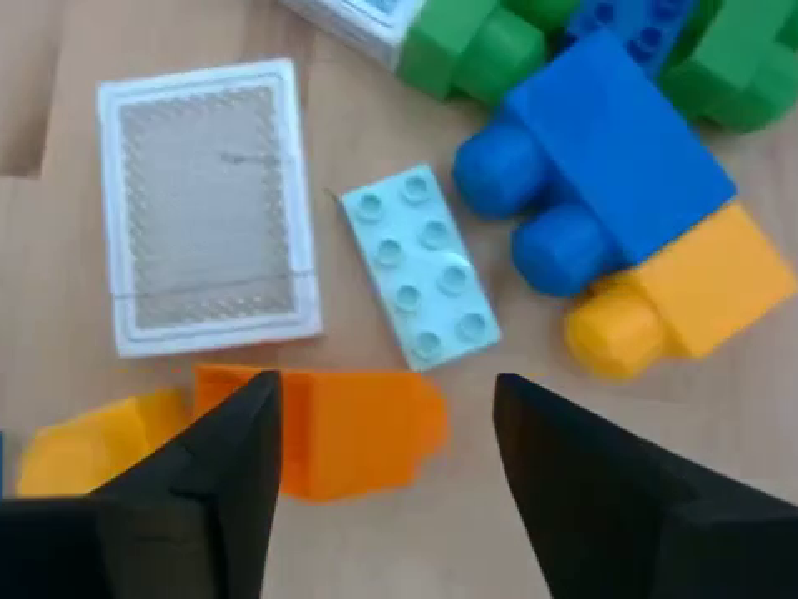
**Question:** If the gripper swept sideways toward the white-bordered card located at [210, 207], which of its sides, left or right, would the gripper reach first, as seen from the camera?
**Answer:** Right.

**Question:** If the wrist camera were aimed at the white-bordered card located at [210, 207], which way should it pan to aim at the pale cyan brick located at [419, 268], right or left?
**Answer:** Right.

